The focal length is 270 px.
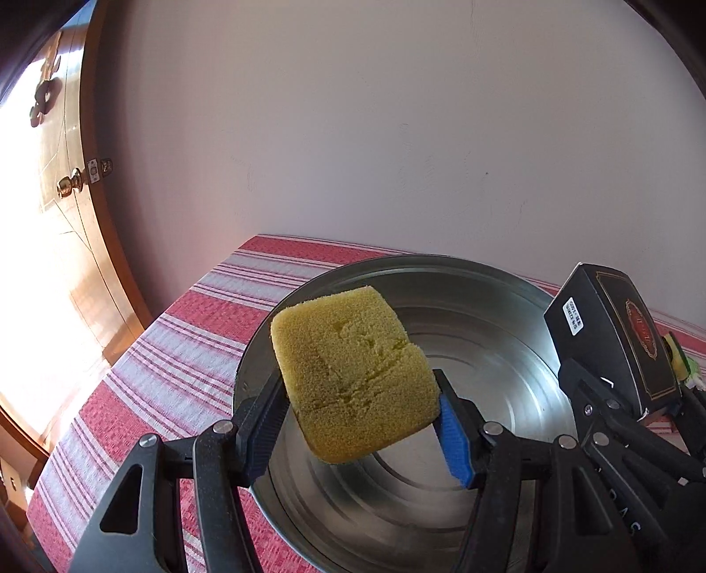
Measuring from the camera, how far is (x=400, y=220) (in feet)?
1.207

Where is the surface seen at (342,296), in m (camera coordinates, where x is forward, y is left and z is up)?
(0.114, 0.005, 0.002)

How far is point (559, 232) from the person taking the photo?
0.985 feet

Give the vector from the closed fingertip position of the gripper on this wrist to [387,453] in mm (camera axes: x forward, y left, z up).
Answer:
(28, -22, -66)

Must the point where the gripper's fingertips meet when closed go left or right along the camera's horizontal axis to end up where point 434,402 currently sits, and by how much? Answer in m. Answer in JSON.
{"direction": "right", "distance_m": 0.029}

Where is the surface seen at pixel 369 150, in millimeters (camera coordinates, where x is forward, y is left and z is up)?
(317, -20, 198)

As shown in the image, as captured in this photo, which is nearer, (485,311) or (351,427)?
(351,427)

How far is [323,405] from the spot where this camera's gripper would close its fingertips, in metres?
0.046

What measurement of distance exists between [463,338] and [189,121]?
53.4cm

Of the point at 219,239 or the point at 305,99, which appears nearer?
the point at 305,99

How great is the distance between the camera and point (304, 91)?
0.280m

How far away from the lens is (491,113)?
24.1cm

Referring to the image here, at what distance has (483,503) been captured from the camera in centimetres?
4.4

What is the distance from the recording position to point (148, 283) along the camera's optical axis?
0.641 metres

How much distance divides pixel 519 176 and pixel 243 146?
0.405 meters

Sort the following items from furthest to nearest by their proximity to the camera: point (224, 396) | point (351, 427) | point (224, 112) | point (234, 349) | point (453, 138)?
point (224, 112), point (453, 138), point (234, 349), point (224, 396), point (351, 427)

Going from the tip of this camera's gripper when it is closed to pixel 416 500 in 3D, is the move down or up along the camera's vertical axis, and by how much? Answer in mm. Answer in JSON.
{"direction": "down", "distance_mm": 87}

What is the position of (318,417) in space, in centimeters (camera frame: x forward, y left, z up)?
(8.3, 1.2, -3.8)

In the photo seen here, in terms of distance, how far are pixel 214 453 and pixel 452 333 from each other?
22.3cm

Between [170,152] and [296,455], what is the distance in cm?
54.9

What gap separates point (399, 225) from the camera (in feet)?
1.225

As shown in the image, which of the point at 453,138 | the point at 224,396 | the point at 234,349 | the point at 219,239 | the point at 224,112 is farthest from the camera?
the point at 219,239

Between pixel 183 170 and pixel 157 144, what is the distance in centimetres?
10.3

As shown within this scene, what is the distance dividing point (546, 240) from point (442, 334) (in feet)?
0.795

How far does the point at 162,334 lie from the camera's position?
9.43 inches

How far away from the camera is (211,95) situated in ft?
0.973

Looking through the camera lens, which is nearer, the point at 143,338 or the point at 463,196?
the point at 143,338
